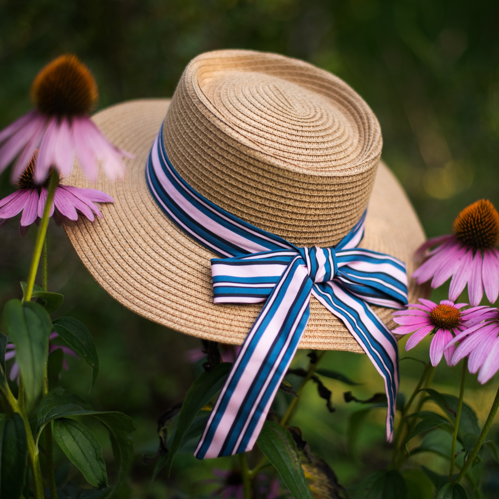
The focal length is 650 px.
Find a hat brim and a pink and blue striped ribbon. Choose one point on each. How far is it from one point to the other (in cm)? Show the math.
Hat brim: pixel (185, 263), depth ≈ 58.6 cm
Pink and blue striped ribbon: pixel (281, 298), depth ≈ 57.0 cm
Difference in the image plane ≈ 9.0 cm
Depth difference = 58.6 − 57.0 = 1.6 cm
Total distance = √(difference in the image plane² + depth difference²) = √(9.0² + 1.6²) = 9.1 cm
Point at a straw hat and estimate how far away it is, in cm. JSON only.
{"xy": [250, 174], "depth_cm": 56.7}
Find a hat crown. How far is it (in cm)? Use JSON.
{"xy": [274, 143], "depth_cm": 58.7}
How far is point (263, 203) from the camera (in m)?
0.581
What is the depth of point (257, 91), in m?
0.624
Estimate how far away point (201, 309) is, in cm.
56.4
